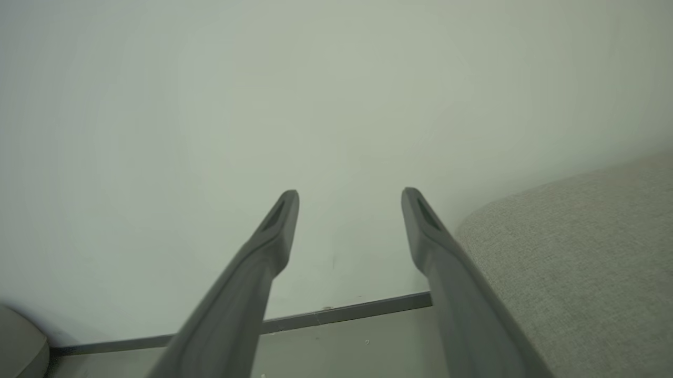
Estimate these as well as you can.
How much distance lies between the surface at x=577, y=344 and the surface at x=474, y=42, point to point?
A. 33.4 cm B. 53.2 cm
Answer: A.
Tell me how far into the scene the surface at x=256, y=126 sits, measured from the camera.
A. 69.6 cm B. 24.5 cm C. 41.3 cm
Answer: C.
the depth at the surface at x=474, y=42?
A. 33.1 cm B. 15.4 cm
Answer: A.
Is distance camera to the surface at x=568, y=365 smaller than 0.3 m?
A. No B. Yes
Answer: B.
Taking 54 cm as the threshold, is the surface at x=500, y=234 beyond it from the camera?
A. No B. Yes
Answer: A.
